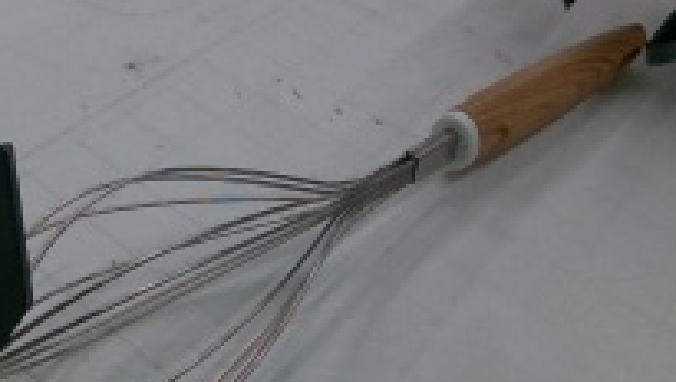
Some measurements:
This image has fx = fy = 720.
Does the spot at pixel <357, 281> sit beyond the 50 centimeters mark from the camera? no
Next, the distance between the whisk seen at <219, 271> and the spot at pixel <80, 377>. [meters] 0.04 meters
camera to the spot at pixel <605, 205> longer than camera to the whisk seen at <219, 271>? yes
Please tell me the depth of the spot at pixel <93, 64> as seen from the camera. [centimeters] 25 centimeters
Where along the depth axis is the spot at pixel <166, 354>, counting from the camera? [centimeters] 17 centimeters
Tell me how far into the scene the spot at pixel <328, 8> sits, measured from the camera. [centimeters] 30 centimeters
